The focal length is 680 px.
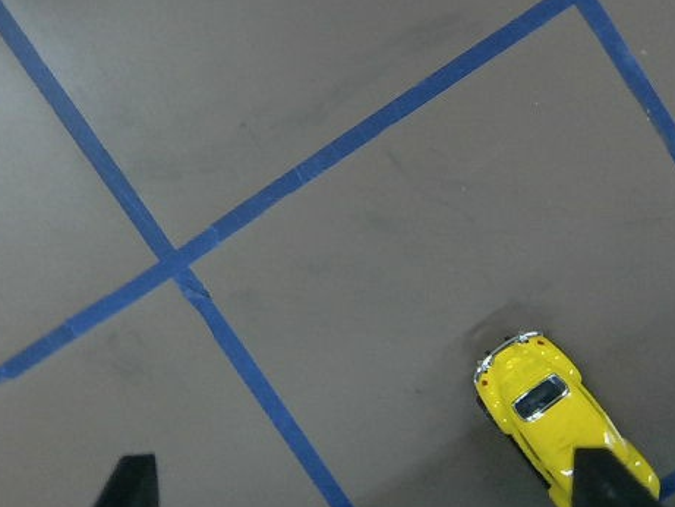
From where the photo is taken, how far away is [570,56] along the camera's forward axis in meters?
0.330

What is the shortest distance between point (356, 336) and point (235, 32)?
0.161 metres

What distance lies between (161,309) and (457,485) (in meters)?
0.176

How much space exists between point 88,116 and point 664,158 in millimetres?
283

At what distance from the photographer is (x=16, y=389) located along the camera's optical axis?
34.5cm

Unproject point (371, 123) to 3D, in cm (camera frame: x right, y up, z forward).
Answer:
(1.6, 6.4, 33.2)

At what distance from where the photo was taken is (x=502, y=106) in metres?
0.332

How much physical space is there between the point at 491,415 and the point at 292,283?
116mm

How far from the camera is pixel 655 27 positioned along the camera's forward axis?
329 mm

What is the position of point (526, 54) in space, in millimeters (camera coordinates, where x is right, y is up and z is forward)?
(91, 96, 329)

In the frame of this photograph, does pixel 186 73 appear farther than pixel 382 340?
No

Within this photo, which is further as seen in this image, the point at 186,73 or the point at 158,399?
the point at 158,399

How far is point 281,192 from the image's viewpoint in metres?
0.335

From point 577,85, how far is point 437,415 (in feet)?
0.584

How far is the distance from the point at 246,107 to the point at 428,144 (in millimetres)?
91

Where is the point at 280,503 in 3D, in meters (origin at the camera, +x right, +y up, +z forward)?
(-0.030, -0.129, 0.357)

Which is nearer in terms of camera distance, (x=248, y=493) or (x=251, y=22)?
(x=251, y=22)

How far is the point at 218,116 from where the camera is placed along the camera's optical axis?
1.080 ft

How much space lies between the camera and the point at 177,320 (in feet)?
1.124

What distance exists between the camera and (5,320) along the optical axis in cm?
34.0

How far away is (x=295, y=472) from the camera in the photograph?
355 millimetres
